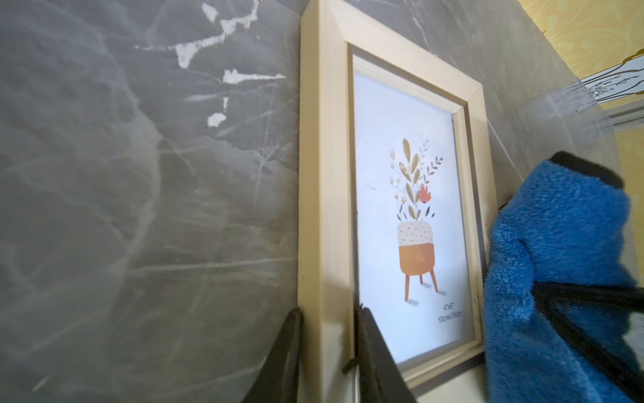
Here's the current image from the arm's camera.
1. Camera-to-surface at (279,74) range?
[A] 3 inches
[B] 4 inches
B
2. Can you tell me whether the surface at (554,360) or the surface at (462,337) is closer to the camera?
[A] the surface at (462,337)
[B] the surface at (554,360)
B
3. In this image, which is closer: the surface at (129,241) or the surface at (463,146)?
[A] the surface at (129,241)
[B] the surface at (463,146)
A
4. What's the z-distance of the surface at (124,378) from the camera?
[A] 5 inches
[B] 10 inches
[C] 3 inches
C
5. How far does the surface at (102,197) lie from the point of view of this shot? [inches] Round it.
3 inches
